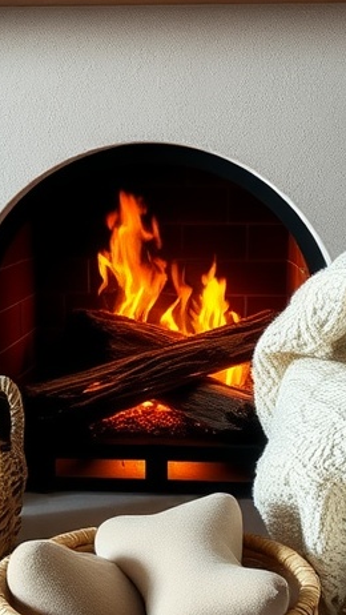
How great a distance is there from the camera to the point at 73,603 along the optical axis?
3.76ft

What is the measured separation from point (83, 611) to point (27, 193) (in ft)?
3.56

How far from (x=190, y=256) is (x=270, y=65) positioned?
17.9 inches

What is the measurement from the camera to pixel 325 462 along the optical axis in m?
1.24

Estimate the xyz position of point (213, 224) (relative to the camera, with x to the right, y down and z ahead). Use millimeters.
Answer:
(82, -167, 2230)

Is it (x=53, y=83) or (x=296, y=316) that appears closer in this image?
(x=296, y=316)

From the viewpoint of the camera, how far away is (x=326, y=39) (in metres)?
1.94

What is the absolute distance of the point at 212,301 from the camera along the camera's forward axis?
7.38 feet

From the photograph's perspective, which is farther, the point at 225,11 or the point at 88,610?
the point at 225,11

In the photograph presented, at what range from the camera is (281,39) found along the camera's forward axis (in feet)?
6.37

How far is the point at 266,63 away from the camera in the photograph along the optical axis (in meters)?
1.95

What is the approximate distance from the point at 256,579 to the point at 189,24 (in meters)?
1.14

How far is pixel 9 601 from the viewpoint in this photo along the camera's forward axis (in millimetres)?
1182

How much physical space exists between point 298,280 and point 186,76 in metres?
0.47

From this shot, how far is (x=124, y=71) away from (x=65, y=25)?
0.13m

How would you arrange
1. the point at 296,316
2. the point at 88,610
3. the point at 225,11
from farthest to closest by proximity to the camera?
the point at 225,11 > the point at 296,316 > the point at 88,610

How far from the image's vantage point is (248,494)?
7.07 feet

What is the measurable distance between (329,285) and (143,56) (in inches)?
30.0

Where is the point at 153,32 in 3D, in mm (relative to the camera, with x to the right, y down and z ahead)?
(-34, -485, 1959)

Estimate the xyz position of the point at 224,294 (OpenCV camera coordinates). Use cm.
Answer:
(10, -3, 225)

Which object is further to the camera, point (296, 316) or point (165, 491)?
point (165, 491)

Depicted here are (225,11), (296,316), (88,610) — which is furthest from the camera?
(225,11)

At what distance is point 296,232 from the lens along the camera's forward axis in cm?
205
